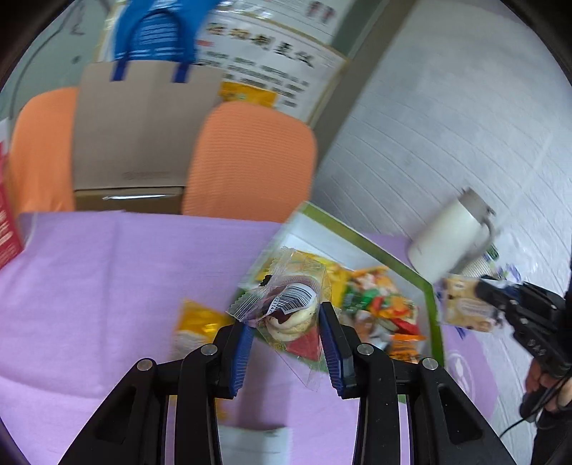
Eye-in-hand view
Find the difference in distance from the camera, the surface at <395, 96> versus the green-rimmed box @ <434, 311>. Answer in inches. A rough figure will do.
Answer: 13 in
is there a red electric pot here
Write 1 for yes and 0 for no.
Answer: 0
